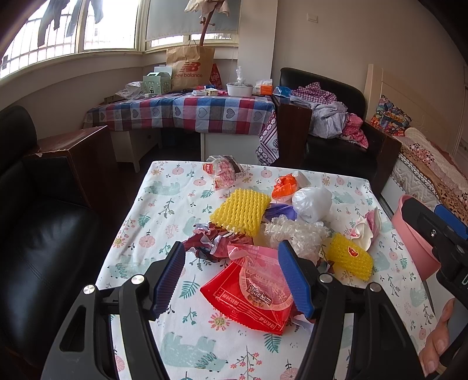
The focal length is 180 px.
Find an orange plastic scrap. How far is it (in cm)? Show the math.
Position in the image: (286, 184)
Endpoints: (280, 176), (286, 196)
Size in the image = sqrt((286 - 280)^2 + (196 - 176)^2) = 21 px
Real size ≈ 3.4 cm
Distance from the camera = focal length * real size / size in the image = 180 * 3.4 / 21 = 29.1 cm
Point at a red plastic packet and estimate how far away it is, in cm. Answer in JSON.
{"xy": [251, 292], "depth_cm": 16.5}
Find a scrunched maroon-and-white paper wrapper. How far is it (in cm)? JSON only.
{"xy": [366, 230], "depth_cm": 21.6}
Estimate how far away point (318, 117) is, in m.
0.937
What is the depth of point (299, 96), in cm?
112.2
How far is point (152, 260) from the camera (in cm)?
20.4
